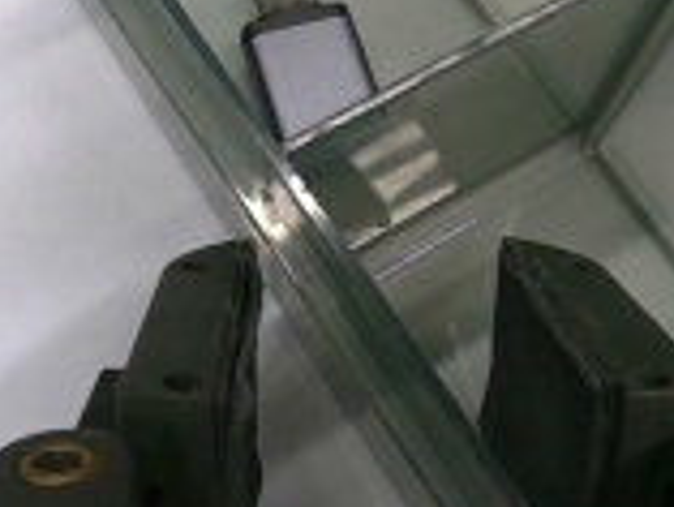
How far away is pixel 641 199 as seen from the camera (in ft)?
0.397

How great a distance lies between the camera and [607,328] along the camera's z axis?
7.7 centimetres

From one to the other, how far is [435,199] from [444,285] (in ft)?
0.037

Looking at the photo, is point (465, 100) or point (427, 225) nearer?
point (465, 100)

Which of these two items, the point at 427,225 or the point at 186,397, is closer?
the point at 186,397

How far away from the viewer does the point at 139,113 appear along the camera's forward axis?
0.124 meters

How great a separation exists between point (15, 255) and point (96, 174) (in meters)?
0.015

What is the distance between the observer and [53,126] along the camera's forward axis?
0.122m

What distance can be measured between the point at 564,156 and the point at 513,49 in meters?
0.041

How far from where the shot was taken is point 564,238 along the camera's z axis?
12.0 centimetres

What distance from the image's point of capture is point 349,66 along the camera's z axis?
0.388 ft

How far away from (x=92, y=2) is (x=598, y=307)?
0.274 ft

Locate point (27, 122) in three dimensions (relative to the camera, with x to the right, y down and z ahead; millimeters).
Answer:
(-40, -17, 122)

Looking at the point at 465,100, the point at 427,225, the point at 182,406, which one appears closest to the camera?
the point at 182,406

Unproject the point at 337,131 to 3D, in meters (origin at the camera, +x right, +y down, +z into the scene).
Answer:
(0.000, -0.010, 0.078)

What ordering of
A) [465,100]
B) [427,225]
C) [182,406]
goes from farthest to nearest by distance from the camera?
[427,225], [465,100], [182,406]

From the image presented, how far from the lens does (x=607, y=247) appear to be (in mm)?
120

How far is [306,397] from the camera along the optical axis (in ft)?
0.363

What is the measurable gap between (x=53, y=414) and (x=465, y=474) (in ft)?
0.191

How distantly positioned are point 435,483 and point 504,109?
44mm

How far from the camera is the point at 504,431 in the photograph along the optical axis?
8.9 centimetres

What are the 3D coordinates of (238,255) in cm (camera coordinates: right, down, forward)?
(-0.9, 0.0, 8.9)
